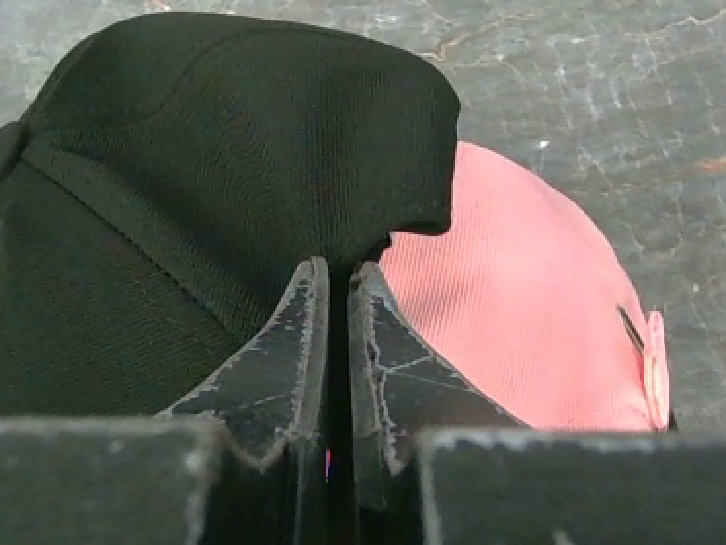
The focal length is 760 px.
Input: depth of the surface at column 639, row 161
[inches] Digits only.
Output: 15.8
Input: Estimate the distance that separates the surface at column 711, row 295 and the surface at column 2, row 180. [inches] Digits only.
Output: 12.9
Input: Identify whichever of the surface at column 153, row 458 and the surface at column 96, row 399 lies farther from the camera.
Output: surface at column 96, row 399
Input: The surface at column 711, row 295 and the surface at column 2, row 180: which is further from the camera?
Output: surface at column 711, row 295
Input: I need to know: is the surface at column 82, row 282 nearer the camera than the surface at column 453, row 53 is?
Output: yep
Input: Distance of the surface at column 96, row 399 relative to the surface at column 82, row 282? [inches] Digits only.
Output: 1.0
